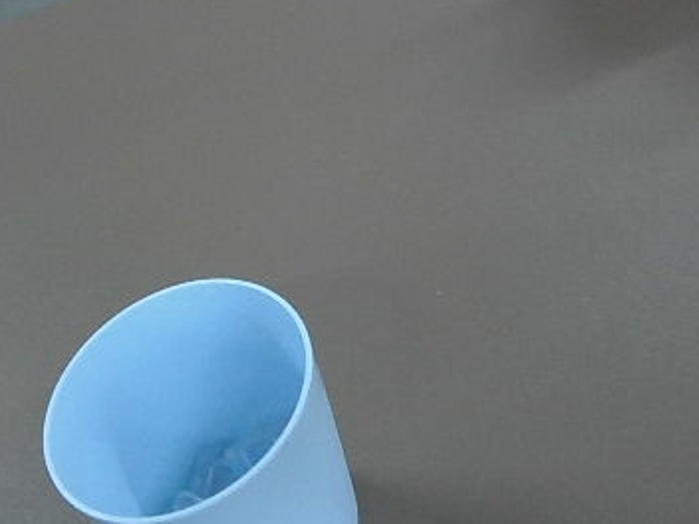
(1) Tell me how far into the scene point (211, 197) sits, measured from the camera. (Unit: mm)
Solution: approximately 436 millimeters
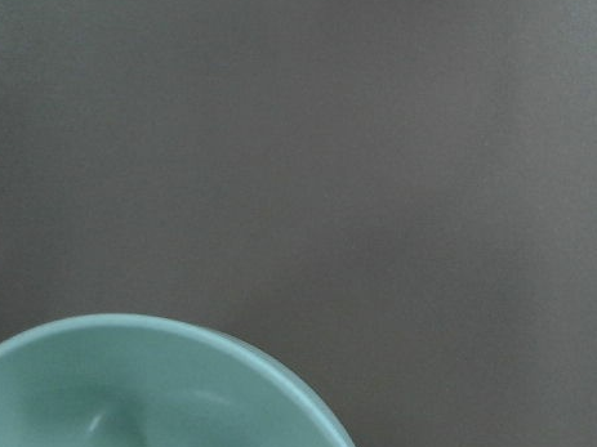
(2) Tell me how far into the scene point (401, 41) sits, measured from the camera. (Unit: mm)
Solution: approximately 229 millimeters
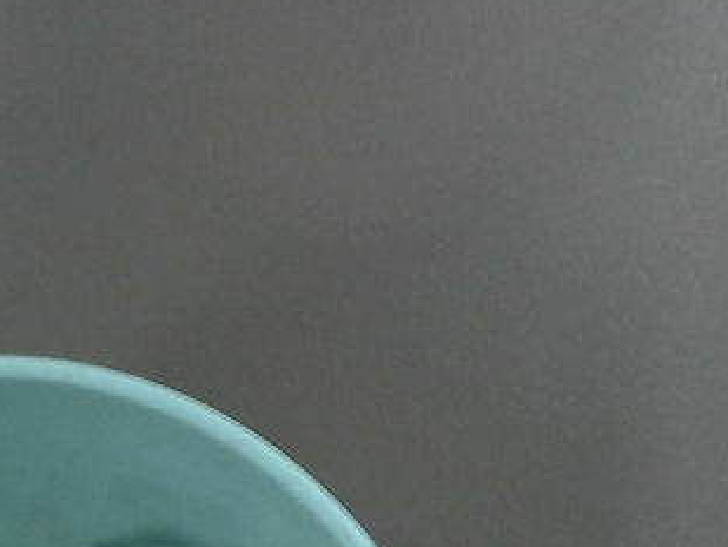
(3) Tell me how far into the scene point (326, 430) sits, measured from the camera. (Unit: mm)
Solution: approximately 208 millimeters
